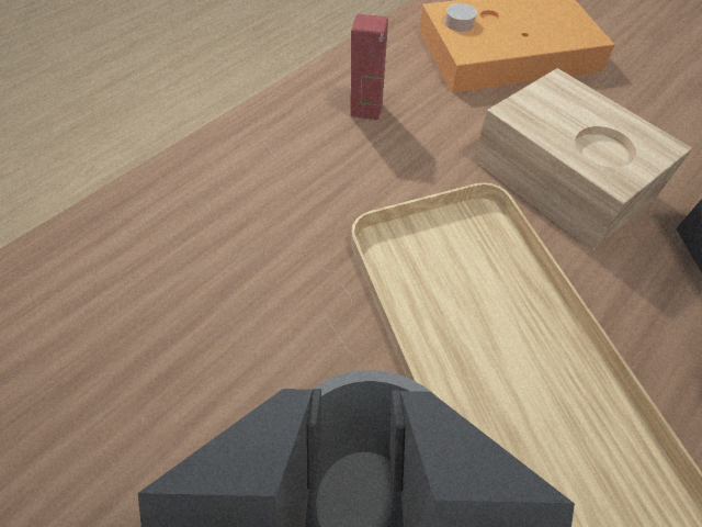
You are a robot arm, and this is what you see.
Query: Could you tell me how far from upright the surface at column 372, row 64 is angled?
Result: 0 degrees
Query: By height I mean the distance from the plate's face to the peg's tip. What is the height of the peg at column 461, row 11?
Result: 0.4in
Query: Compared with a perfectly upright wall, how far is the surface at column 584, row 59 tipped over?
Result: 0 degrees
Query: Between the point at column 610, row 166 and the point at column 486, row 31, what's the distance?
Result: 6.6in
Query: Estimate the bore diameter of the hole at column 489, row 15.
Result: 0.6in
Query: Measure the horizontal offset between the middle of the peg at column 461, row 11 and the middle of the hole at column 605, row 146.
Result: 6.9in
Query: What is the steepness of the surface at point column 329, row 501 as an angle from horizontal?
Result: 0 degrees
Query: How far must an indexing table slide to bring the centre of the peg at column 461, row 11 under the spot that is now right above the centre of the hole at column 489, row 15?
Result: 1.1in
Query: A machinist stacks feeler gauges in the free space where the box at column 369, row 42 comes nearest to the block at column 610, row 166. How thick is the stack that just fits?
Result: 3.0in
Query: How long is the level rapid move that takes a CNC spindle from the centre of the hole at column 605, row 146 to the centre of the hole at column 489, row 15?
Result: 7.0in
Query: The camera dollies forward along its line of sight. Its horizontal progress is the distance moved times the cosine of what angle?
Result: 56 degrees
